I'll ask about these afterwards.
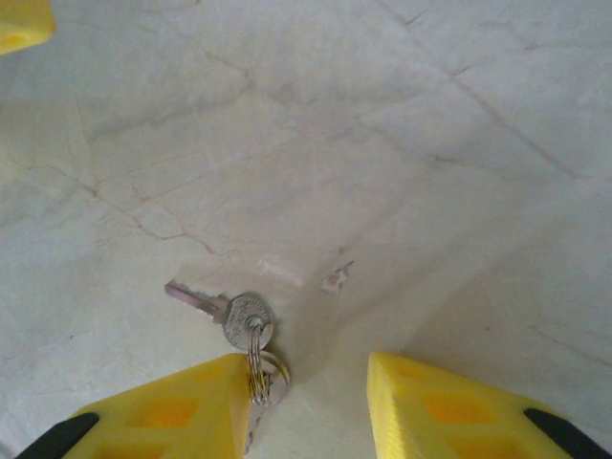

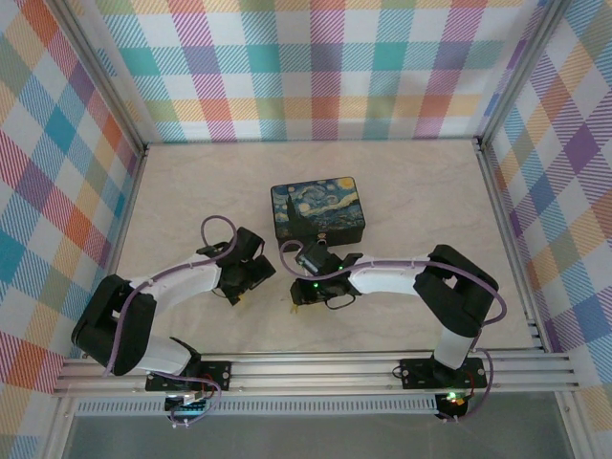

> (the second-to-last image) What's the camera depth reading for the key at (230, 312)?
111 millimetres
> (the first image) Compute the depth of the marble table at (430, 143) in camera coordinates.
80 millimetres
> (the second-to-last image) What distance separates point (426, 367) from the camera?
79 millimetres
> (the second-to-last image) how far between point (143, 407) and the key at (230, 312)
44 millimetres
